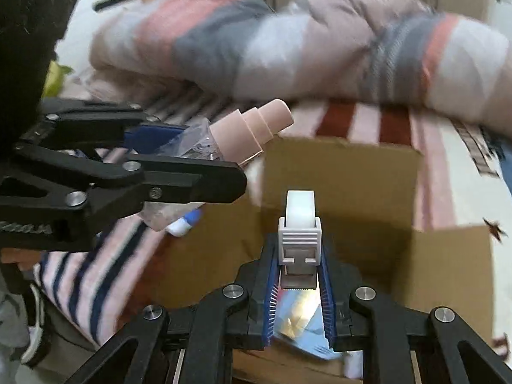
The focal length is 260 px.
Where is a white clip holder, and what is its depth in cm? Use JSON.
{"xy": [300, 226], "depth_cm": 10.4}
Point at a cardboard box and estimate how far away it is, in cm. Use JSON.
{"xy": [364, 187], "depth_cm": 22.9}
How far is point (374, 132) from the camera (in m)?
0.544
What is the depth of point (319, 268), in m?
0.099
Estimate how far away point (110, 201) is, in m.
0.073
